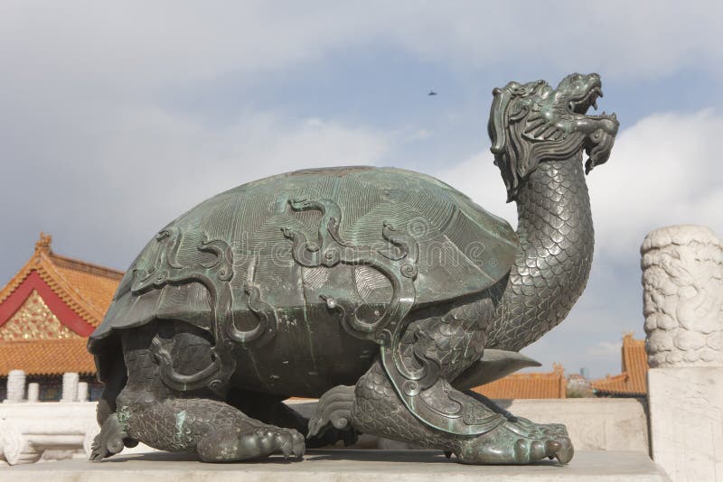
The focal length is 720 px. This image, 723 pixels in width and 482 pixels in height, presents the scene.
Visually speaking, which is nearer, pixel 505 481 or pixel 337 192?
pixel 505 481

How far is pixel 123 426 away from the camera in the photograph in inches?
144

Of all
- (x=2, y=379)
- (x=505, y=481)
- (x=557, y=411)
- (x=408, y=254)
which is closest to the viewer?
(x=505, y=481)

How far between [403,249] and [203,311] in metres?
1.00

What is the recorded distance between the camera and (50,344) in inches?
714

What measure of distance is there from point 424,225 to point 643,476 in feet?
4.79

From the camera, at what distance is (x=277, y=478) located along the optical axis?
119 inches

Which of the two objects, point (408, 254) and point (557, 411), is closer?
point (408, 254)

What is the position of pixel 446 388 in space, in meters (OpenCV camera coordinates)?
(0.39, 0.69, 3.37)

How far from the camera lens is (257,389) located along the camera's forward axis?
3.83 m

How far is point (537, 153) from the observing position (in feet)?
12.8

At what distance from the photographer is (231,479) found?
3.07 metres

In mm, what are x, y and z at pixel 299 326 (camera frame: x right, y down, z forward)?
(-290, 400, 3387)

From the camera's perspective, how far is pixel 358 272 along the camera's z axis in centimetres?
338

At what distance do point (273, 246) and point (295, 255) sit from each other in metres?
0.15

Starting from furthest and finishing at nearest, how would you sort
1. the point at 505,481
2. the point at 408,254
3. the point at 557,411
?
the point at 557,411 → the point at 408,254 → the point at 505,481

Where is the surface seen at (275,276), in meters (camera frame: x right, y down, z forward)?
(-0.41, 0.17, 3.45)

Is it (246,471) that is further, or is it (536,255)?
(536,255)

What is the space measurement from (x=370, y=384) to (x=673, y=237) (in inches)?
110

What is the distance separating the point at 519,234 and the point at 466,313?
2.55 feet

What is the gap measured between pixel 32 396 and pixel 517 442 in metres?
15.0

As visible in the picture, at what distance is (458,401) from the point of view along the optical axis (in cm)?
331

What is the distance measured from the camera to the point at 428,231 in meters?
3.51
